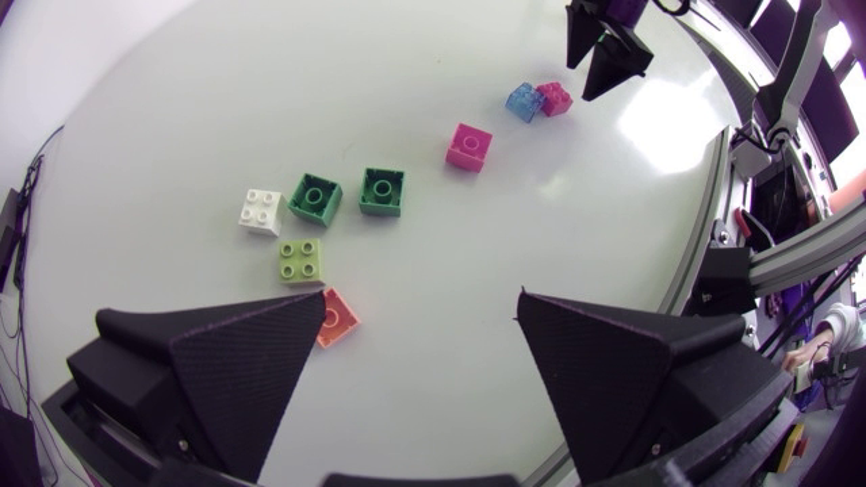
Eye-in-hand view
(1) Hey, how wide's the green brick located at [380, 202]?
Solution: Roughly 3.2 cm
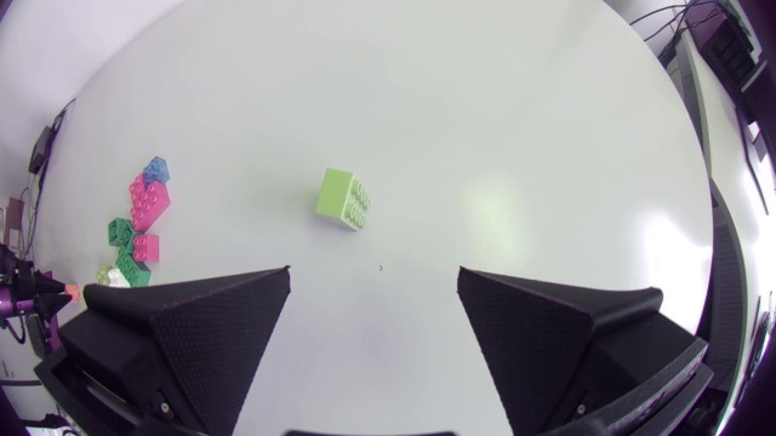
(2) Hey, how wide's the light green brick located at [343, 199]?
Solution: Roughly 3.2 cm
